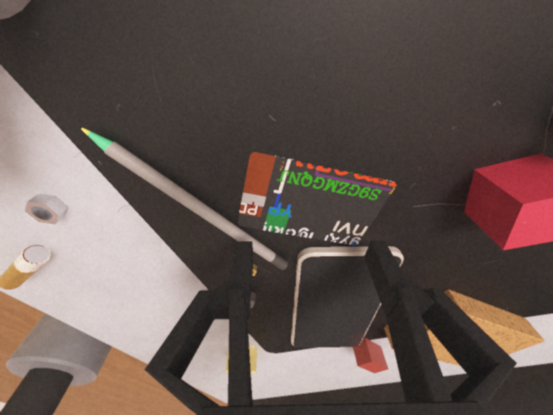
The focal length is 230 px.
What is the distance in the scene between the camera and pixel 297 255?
173mm

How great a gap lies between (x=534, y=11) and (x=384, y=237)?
12.3 cm

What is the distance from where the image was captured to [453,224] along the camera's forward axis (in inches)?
6.10

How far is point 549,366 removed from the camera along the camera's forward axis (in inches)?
15.67

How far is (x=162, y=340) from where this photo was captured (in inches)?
10.38

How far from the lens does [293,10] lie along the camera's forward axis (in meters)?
0.087

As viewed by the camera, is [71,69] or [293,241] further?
[293,241]

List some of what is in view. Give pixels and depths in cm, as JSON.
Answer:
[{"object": "card", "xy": [310, 199], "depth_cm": 14.0}, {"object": "battery", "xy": [24, 266], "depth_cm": 15.9}, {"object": "block", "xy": [370, 356], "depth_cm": 24.6}, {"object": "cube", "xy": [514, 201], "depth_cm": 10.9}, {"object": "pen", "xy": [182, 196], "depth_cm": 13.1}, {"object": "phone", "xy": [333, 296], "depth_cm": 19.3}]

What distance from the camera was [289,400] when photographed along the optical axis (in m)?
0.498

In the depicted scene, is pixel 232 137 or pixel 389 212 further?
pixel 389 212

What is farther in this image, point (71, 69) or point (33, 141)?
point (33, 141)

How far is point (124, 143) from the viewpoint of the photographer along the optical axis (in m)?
0.119

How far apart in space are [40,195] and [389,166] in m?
0.203

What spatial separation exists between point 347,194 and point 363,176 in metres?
0.014

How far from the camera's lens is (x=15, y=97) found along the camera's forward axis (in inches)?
4.18

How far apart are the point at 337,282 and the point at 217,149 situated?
0.132 m

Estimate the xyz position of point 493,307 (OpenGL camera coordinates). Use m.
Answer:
(0.204, -0.094, -0.218)

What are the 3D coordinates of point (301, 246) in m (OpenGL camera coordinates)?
(0.018, -0.028, -0.167)
